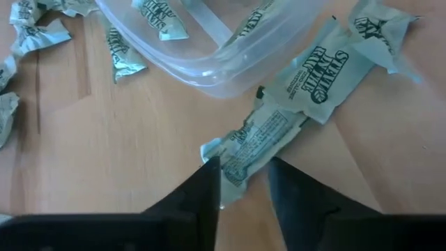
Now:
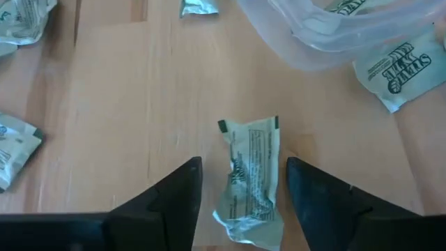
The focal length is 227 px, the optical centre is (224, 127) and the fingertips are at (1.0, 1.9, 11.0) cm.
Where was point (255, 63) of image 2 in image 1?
[186, 104]
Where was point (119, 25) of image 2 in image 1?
[71, 105]
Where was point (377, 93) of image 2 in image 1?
[302, 110]
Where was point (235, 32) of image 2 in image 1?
[164, 79]
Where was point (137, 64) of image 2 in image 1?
[90, 136]
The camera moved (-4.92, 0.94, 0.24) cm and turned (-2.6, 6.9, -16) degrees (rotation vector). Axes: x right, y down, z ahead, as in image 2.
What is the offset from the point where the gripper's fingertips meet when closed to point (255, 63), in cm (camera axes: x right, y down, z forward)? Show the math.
Match in image 1: (186, 104)
Lens distortion: small
Without the rotation = (186, 104) rotated by (2.6, -6.9, 16) degrees = (167, 79)
Disparity in x = 167 − 255 = -88 px
Pixels from centre = 167 − 224 = -57 px
Depth = (focal length × move right − pixels from centre × move ahead) ÷ disparity = (227 × (-4.92) − (-57) × 0.24) ÷ (-88) = (-1116.84 − (-13.68)) ÷ (-88) = -1103.16 ÷ (-88) = 12.5 cm
Right of the camera = (x − centre x) × depth ÷ focal length = (255 − 224) × 12.5 ÷ 227 = 1.7 cm
Down from the camera = (y − centre y) × depth ÷ focal length = (63 − 127) × 12.5 ÷ 227 = -3.5 cm
From the fingertips = (right, down, depth) − fingertips = (1.7, -3.5, 12.5) − (1.0, 1.9, 11.0) = (0.7, -5.4, 1.5) cm
Between the fingers? no
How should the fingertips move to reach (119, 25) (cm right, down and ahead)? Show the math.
Match in image 1: (71, 105)
Lens distortion: small
Without the rotation = (71, 105) rotated by (2.6, -6.9, 16) degrees = (41, 42)
Disparity in x = 41 − 119 = -78 px
Pixels from centre = 41 − 224 = -183 px
Depth = (focal length × move right − pixels from centre × move ahead) ÷ disparity = (227 × (-4.92) − (-183) × 0.24) ÷ (-78) = (-1116.84 − (-43.92)) ÷ (-78) = -1072.92 ÷ (-78) = 13.8 cm
Right of the camera ≈ -6.5 cm
Down from the camera ≈ -6.3 cm
From the fingertips = (right, down, depth) − fingertips = (-6.5, -6.3, 13.8) − (1.0, 1.9, 11.0) = (-7.5, -8.2, 2.8) cm
Between the fingers? no
